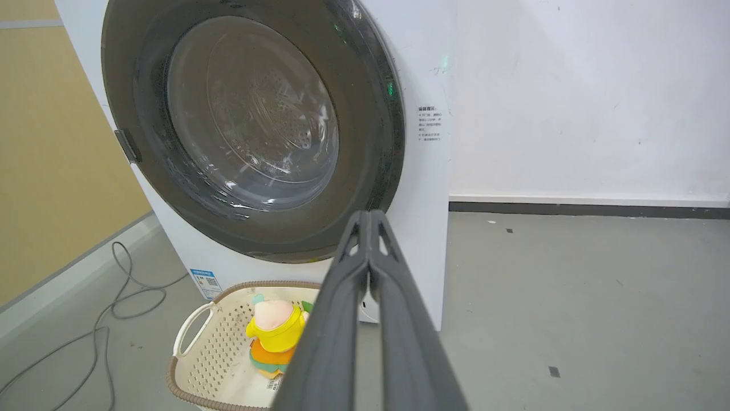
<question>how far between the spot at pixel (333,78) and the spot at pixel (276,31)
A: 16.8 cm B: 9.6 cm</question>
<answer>B</answer>
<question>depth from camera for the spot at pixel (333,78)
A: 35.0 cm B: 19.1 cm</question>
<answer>A</answer>
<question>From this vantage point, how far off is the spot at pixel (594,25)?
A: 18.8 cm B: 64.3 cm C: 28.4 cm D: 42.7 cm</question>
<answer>B</answer>
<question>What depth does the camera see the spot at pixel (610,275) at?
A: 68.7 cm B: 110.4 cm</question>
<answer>A</answer>
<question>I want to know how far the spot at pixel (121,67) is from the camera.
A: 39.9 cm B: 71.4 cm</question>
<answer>A</answer>
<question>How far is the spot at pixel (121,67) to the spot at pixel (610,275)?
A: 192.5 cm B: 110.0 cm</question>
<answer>B</answer>
